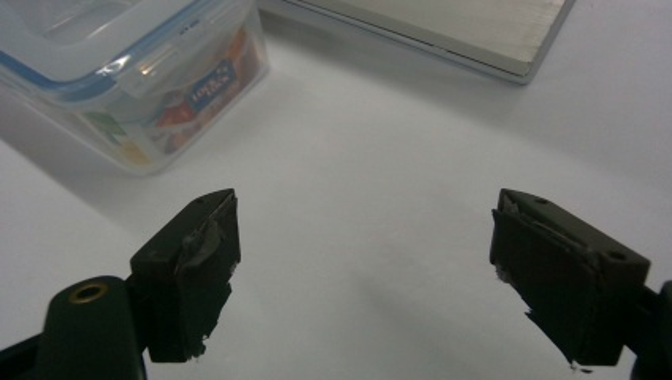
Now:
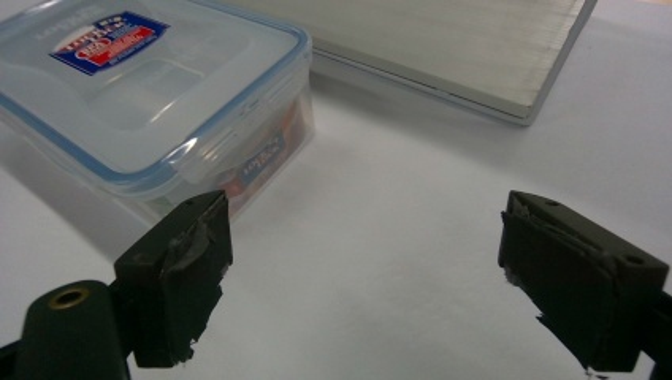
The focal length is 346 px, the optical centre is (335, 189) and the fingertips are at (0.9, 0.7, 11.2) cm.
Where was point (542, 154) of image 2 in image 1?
[540, 113]
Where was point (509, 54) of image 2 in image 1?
[509, 9]
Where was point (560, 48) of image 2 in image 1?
[561, 3]
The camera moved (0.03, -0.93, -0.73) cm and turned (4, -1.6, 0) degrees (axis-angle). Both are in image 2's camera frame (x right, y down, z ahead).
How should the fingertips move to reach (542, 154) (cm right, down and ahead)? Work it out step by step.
In image 1: (540, 113)
Lens distortion: small
Without the rotation = (540, 113) rotated by (-4, 1.6, 0) degrees = (551, 137)
Parallax in y = 137 − 154 = -17 px
Pixels from centre = 137 − 189 = -52 px
Depth = (focal length × move down − pixels from centre × move ahead) / parallax = (346 × (-0.93) − (-52) × (-0.73)) / (-17) = (-321.78 − 37.96) / (-17) = -359.74 / (-17) = 21.2 cm
Right of the camera = (x − centre x) × depth / focal length = (542 − 335) × 21.2 / 346 = 12.7 cm
Down from the camera = (y − centre y) × depth / focal length = (154 − 189) × 21.2 / 346 = -2.1 cm
Offset = (right, down, depth) − fingertips = (12.7, -2.1, 21.2) − (0.9, 0.7, 11.2) = (11.8, -2.8, 10.0) cm
Between the fingers? no
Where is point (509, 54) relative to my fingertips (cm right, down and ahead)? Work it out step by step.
In image 1: (509, 9)
Lens distortion: small
Without the rotation = (509, 9) rotated by (-4, 1.6, 0) degrees = (515, 36)
Parallax in y = 36 − 54 = -18 px
Pixels from centre = 36 − 189 = -153 px
Depth = (focal length × move down − pixels from centre × move ahead) / parallax = (346 × (-0.93) − (-153) × (-0.73)) / (-18) = (-321.78 − 111.69) / (-18) = -433.47 / (-18) = 24.1 cm
Right of the camera ≈ 12.3 cm
Down from the camera ≈ -9.5 cm
Offset = (right, down, depth) − fingertips = (12.3, -9.5, 24.1) − (0.9, 0.7, 11.2) = (11.4, -10.2, 12.9) cm
Between the fingers? no
